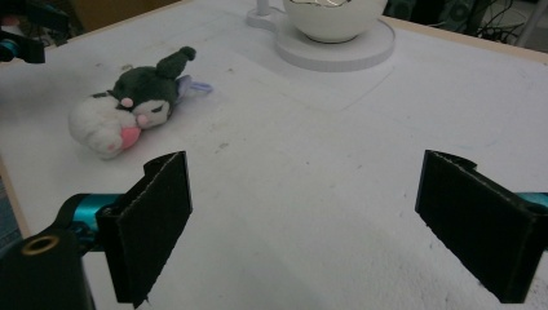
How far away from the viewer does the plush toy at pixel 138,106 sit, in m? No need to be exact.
It's about 0.26 meters away.

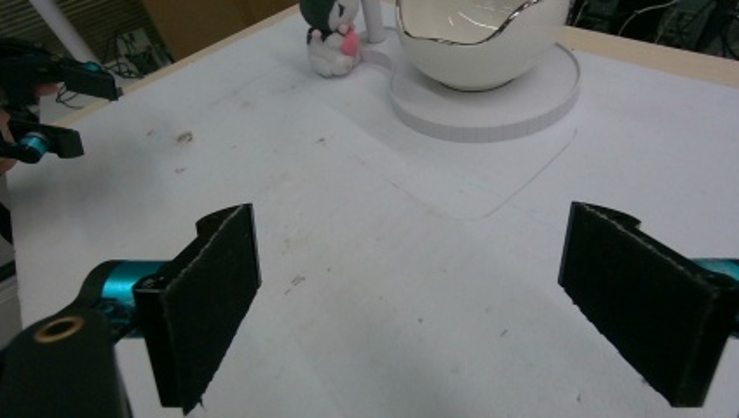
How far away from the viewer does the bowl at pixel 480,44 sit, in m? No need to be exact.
It's about 0.27 meters away.

